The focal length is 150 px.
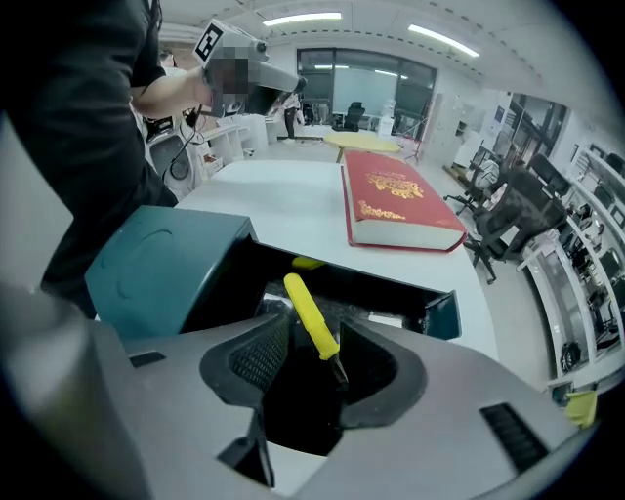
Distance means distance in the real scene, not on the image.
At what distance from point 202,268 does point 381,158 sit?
39.9cm

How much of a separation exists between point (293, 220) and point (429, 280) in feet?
0.710

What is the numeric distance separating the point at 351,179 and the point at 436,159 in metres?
4.629

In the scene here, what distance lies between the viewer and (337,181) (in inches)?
12.69

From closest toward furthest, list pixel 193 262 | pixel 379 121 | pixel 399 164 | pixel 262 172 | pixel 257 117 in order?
pixel 193 262, pixel 399 164, pixel 262 172, pixel 257 117, pixel 379 121

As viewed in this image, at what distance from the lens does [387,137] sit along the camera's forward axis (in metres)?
3.153

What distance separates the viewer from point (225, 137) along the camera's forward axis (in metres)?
2.076

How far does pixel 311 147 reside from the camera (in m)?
3.075

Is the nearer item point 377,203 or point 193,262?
point 193,262

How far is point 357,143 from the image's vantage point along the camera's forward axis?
876mm

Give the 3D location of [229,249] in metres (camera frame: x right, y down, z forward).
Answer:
(-0.066, 0.004, 0.109)

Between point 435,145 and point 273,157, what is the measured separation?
12.924 ft

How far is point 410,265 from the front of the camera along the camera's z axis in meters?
0.180

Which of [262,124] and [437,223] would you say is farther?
[262,124]

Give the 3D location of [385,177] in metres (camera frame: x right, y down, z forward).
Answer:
(0.135, -0.125, 0.246)

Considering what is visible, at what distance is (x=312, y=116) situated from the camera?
130.32 inches

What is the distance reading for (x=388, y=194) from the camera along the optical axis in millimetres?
205

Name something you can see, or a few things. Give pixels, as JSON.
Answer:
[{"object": "screwdriver", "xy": [311, 327]}]
